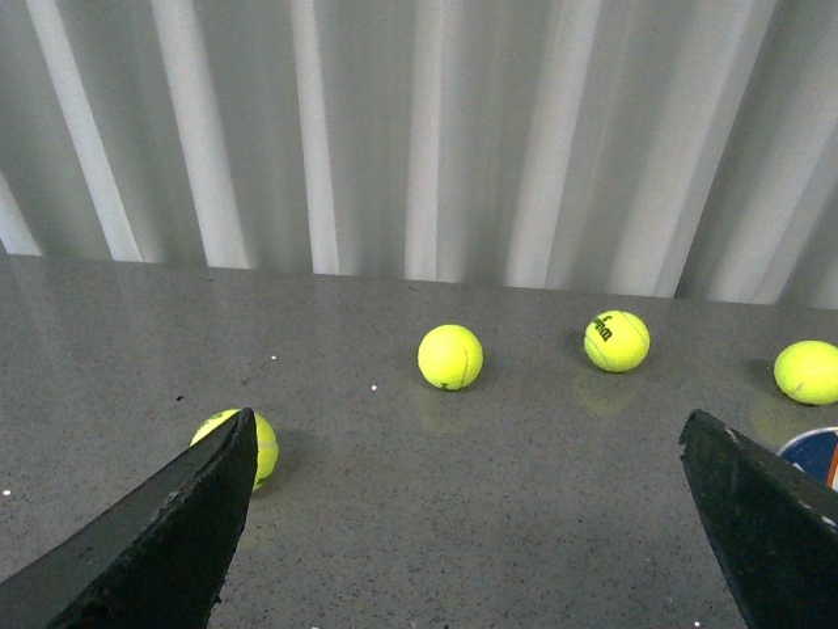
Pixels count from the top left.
Quick one: depth of the tennis ball at [449, 347]?
about 52.3 centimeters
How much is the width of the tennis ball at [449, 347]?
about 6.6 centimeters
